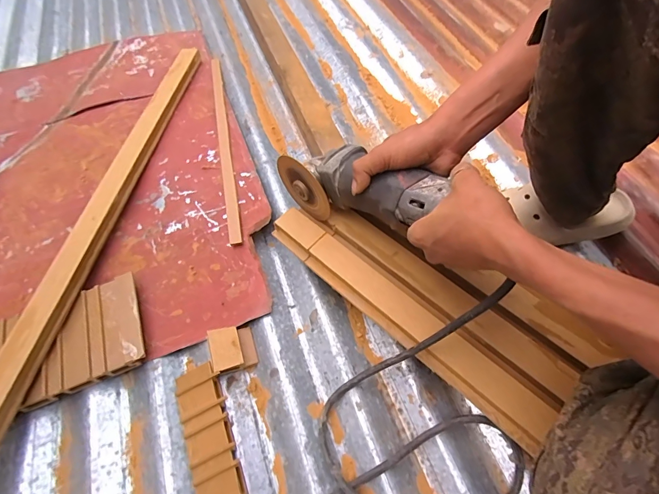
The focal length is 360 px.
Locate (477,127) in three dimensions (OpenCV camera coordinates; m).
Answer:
(0.155, -0.125, 0.371)

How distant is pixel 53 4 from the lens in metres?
1.047

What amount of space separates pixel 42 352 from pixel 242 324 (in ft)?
0.785

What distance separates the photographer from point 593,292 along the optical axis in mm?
235

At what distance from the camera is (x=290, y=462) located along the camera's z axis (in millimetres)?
413

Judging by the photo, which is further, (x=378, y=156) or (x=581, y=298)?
(x=378, y=156)

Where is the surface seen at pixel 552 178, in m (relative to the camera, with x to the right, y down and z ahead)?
(0.248, -0.075, 0.392)

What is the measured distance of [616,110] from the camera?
285 mm

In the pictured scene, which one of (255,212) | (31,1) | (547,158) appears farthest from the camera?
(31,1)

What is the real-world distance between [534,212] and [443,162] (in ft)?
0.598

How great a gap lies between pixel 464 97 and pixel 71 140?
0.726 m

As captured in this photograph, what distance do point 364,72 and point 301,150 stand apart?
10.20 inches

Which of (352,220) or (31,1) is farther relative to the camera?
(31,1)

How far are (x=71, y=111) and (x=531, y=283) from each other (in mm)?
894

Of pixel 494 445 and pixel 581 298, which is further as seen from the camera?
pixel 494 445

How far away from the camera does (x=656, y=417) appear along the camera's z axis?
9.74 inches

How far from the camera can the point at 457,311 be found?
0.412 m

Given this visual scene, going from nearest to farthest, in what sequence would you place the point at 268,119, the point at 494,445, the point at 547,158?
the point at 547,158, the point at 494,445, the point at 268,119

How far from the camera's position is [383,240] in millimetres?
479

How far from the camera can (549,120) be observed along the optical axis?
31.5cm

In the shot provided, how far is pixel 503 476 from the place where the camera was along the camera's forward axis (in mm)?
396

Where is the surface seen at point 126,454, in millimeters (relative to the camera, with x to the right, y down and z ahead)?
(-238, 245, 434)

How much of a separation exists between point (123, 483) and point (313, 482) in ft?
0.709
